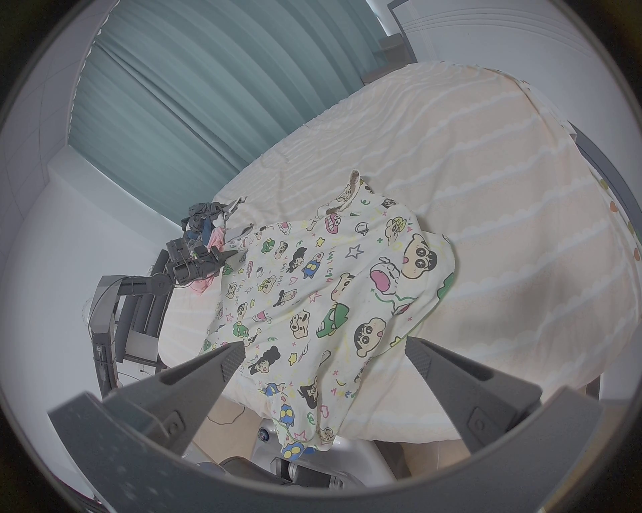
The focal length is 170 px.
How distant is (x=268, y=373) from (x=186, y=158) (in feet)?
6.816

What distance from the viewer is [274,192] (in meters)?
0.643

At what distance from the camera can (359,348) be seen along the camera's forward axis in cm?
20.4

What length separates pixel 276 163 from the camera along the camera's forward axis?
0.838m

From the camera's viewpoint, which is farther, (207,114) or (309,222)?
(207,114)

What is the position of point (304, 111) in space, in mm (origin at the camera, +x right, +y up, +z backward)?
(-127, 1177, -1146)

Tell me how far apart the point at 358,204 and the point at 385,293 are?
0.642 ft

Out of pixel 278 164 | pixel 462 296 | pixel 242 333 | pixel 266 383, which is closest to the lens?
pixel 462 296

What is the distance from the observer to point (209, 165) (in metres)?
1.463

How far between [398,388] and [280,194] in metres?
0.630

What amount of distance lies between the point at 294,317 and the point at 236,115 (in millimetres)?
1666

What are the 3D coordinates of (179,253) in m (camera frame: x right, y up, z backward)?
(-0.386, 0.009, -0.392)

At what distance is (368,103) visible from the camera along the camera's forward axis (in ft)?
1.773

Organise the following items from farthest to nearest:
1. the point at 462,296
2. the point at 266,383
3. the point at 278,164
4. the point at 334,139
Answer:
the point at 278,164
the point at 334,139
the point at 266,383
the point at 462,296

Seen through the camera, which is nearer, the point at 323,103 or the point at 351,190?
the point at 351,190

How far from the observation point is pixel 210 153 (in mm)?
1354

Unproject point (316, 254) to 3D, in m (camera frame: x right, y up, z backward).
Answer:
(-0.007, 0.004, -0.346)

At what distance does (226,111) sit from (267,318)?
167.2cm

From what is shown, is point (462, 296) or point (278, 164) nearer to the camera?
point (462, 296)

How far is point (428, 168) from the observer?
0.889ft

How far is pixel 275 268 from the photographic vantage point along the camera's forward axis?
0.410m

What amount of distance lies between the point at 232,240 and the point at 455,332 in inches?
29.18

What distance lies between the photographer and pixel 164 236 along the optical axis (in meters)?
2.033
